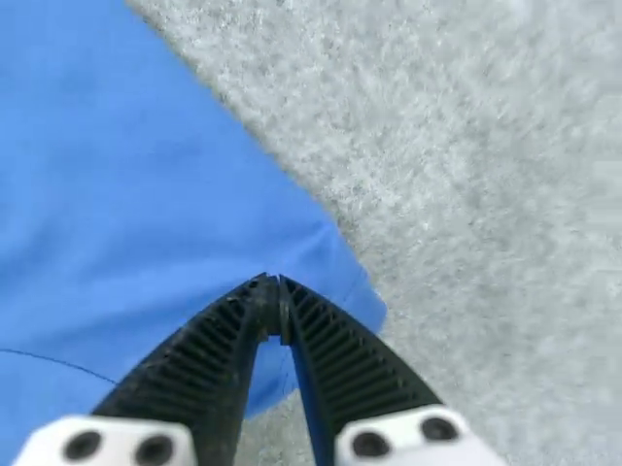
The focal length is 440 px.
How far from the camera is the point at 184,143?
184 mm

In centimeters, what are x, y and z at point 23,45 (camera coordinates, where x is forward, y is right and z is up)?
(16.2, -10.4, 6.7)

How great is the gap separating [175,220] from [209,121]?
45mm

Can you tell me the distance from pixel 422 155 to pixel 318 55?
2.59 inches

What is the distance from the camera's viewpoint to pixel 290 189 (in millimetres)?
197

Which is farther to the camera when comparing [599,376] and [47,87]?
[599,376]

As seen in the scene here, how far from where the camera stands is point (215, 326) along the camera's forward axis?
0.357ft

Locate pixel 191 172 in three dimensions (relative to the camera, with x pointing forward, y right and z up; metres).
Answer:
(0.188, -0.048, 0.023)

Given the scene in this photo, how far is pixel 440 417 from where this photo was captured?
0.08 meters

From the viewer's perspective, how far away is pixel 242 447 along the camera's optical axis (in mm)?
237

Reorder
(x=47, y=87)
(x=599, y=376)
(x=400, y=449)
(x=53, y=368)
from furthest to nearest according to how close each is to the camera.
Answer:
(x=599, y=376), (x=53, y=368), (x=47, y=87), (x=400, y=449)

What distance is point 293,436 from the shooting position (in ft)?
0.79

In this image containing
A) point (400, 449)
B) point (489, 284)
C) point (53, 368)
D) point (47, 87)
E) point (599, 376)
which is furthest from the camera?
point (599, 376)

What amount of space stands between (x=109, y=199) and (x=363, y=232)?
114 millimetres

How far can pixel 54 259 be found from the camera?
0.615ft

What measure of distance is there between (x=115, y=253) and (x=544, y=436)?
0.911ft

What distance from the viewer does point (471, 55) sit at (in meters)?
0.20

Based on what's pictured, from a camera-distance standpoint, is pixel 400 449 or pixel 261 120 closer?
pixel 400 449

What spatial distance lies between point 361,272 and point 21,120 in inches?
6.04

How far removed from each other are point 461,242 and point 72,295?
0.18 metres

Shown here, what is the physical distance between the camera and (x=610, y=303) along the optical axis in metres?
0.26

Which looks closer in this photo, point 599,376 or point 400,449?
point 400,449

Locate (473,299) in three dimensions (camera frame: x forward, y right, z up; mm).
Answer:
(236, 90, -39)
